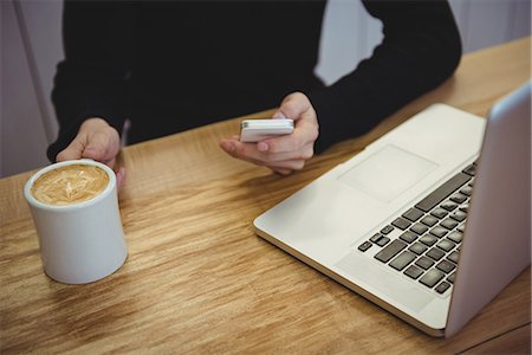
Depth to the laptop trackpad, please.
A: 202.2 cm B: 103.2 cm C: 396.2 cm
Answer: B
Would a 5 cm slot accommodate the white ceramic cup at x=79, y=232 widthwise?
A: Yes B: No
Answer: B
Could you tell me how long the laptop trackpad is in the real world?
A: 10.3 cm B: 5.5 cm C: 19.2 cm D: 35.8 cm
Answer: A
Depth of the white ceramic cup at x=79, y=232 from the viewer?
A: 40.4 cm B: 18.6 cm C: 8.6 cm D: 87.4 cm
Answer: D
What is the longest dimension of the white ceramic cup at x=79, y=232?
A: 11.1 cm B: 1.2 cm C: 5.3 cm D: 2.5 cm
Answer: A
